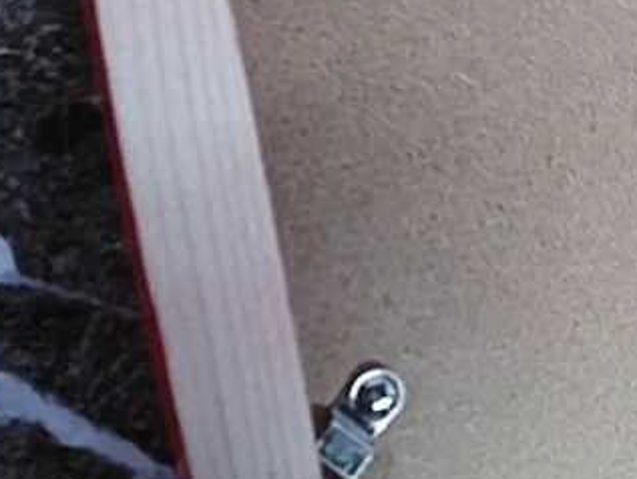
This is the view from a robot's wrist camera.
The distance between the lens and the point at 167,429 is 0.093m.
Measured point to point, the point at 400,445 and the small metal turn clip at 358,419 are 0.009m apart.
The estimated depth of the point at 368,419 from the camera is 0.098m.
